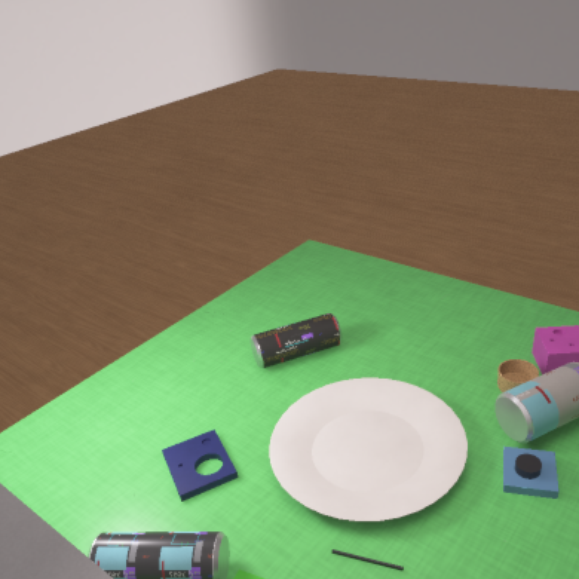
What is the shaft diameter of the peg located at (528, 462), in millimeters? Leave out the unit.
29

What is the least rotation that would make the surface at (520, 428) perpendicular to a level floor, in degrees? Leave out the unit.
0

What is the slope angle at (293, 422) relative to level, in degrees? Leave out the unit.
16

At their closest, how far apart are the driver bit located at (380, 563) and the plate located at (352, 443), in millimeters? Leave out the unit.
32

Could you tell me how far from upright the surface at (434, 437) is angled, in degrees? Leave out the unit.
73

